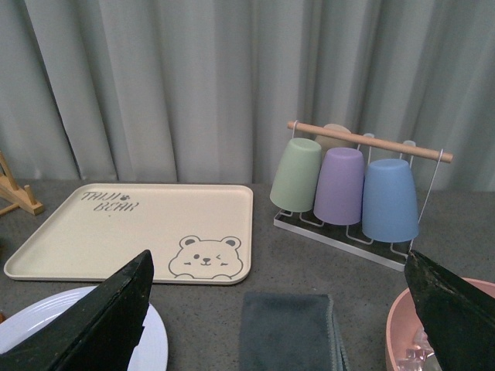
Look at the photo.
<question>is the plate at (150, 355) left or right of the grey cloth at (289, 331) in this picture?
A: right
B: left</question>
<answer>B</answer>
<question>Which direction, right or left, would a robot push the pink bowl at (404, 308) to get it to the grey cloth at (289, 331)?
A: right
B: left</question>
<answer>B</answer>
<question>With this view, which vertical direction should the gripper go to avoid bumping into the grey cloth at (289, 331)?
A: up
B: down</question>
<answer>A</answer>
